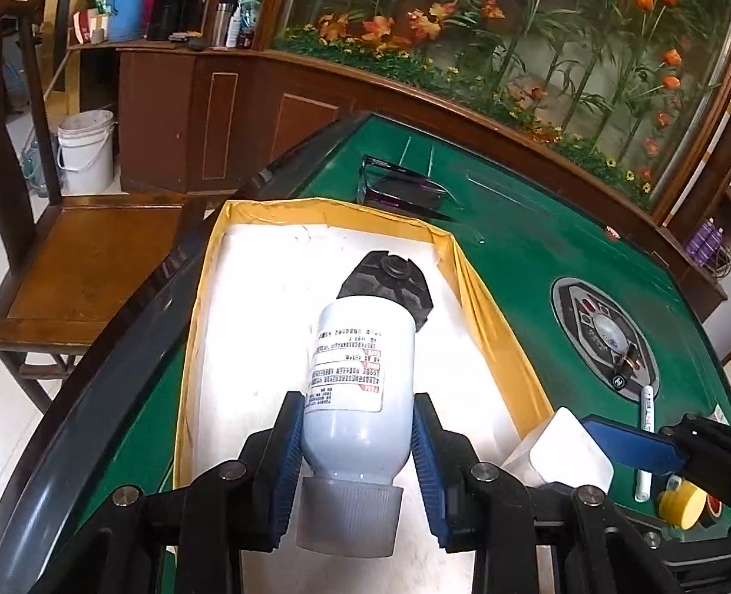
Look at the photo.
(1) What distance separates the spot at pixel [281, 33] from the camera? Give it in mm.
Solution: 1089 millimeters.
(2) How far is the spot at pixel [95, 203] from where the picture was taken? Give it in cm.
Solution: Close to 61.5 centimeters.
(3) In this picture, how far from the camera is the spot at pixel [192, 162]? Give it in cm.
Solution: Estimated at 130.2 centimeters.
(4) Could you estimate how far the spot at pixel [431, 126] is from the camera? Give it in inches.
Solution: It's 47.1 inches away.
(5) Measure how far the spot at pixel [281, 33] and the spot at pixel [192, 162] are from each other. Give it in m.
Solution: Approximately 0.639 meters.
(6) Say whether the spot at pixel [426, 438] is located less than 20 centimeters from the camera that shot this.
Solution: Yes
